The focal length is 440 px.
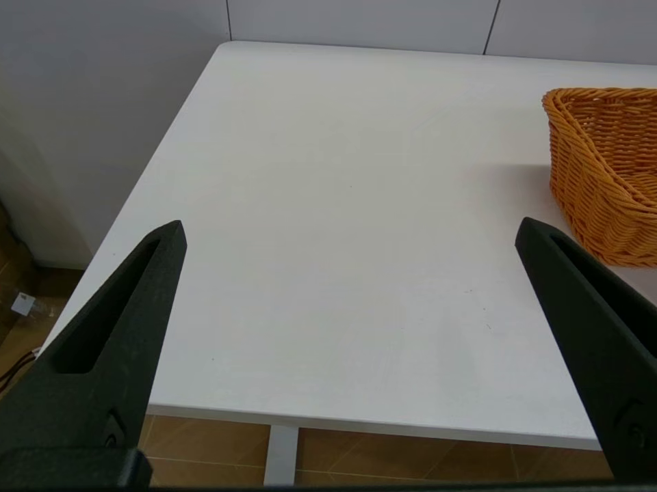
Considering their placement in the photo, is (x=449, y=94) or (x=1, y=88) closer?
(x=449, y=94)

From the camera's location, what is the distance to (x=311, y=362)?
0.312 metres

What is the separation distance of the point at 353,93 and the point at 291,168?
0.616 feet

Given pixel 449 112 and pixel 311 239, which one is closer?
pixel 311 239

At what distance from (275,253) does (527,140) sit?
34.9 centimetres

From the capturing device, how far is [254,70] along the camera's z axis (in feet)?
2.074

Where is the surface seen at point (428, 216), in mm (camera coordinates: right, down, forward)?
(97, -29, 428)

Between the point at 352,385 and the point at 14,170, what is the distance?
102.0 centimetres

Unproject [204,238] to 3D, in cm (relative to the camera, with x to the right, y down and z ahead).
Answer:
(-11.0, -0.6, 39.4)

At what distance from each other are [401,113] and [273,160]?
0.618 feet

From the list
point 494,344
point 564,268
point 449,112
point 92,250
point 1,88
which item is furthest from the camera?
point 92,250

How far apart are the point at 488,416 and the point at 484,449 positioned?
2.609ft

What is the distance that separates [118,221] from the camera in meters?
0.405

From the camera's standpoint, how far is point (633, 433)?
77 mm

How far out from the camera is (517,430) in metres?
0.285

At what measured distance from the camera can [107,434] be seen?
6.9cm

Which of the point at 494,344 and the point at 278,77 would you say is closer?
the point at 494,344

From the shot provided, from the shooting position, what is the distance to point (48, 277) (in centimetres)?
129.0

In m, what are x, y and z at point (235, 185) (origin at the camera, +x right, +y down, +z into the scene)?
(-0.095, -0.061, 0.448)

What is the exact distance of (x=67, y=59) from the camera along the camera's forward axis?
2.499 feet

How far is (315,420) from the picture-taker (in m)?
0.286

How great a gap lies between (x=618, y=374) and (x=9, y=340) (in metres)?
1.399

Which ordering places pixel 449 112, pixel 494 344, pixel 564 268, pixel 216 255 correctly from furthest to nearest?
pixel 449 112 → pixel 216 255 → pixel 494 344 → pixel 564 268
